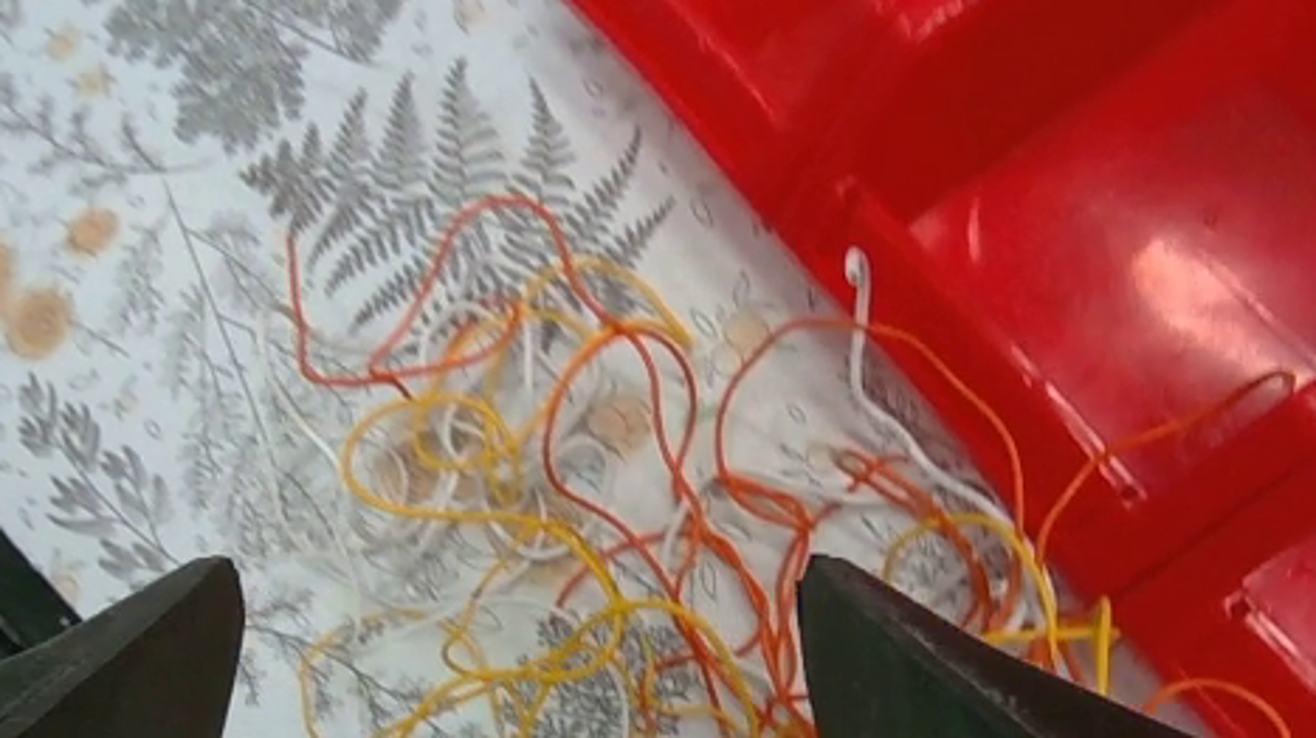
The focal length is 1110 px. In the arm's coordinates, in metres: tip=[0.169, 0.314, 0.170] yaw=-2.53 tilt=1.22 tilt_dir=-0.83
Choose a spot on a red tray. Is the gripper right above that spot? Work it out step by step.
Red tray: pixel (1044, 32)
Spot straight below the gripper: (724, 702)
Gap right in the picture: about 0.094 m
Gap up in the picture: about 0.146 m
Picture right, in the arm's axes = (cos(yaw), sin(yaw)) = (cos(-2.53), sin(-2.53)) = (-0.819, -0.574)
Picture up, in the arm's axes = (-sin(yaw), cos(yaw)) = (0.574, -0.819)
Move = gap right * picture right + gap up * picture up = 0.094 * (-0.819, -0.574) + 0.146 * (0.574, -0.819) = (0.007, -0.174) m
Target = tip + move = (0.169, 0.314) + (0.007, -0.174) = (0.176, 0.140) m
Length of the move = sqrt(0.007^2 + (-0.174)^2) = 0.174 m
Lined up (within 0.02 m)? 0.174 >= 0.02, so no
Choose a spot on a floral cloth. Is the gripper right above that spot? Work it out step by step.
Floral cloth: pixel (198, 12)
Spot straight below the gripper: (724, 702)
Gap right in the picture: about -0.184 m
Gap up in the picture: about 0.265 m
Picture right, in the arm's axes = (cos(yaw), sin(yaw)) = (cos(-2.53), sin(-2.53)) = (-0.819, -0.574)
Picture up, in the arm's axes = (-sin(yaw), cos(yaw)) = (0.574, -0.819)
Move = gap right * picture right + gap up * picture up = -0.184 * (-0.819, -0.574) + 0.265 * (0.574, -0.819) = (0.303, -0.111) m
Target = tip + move = (0.169, 0.314) + (0.303, -0.111) = (0.472, 0.203) m
Length of the move = sqrt(0.303^2 + (-0.111)^2) = 0.323 m
Lined up (within 0.02 m)? 0.323 >= 0.02, so no
